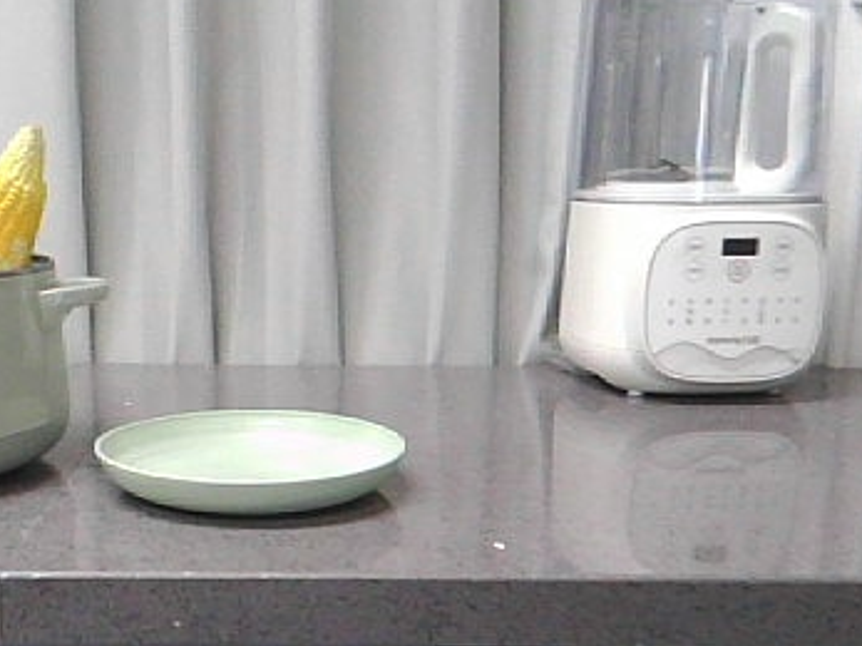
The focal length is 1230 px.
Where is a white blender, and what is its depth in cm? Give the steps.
Location: (691, 269)
Endpoints: (578, 163), (821, 173)
Size in the image = sqrt((821 - 578)^2 + (173 - 163)^2) = 243 px
Actual size: about 21.9 cm
Distance = focal length * actual size / size in the image = 1230 * 21.9 / 243 = 110.9 cm
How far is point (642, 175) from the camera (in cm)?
109.8
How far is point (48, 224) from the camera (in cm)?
120.3
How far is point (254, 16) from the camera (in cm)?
116.7
